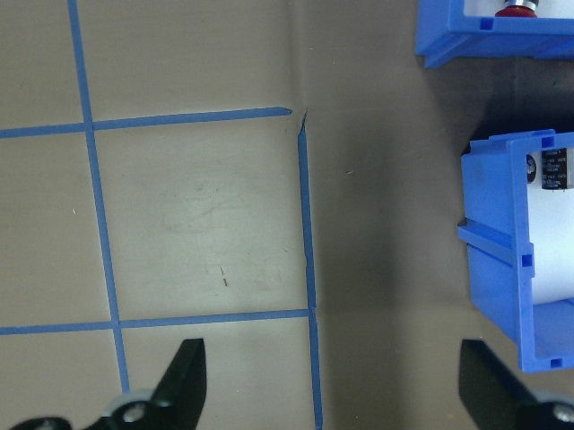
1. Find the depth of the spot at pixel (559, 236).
Around 0.470 m.
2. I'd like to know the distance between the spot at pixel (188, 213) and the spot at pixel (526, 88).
Best guess: 0.400 m.
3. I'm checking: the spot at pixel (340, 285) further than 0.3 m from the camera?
yes
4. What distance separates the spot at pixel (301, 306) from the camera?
That's 0.494 m.
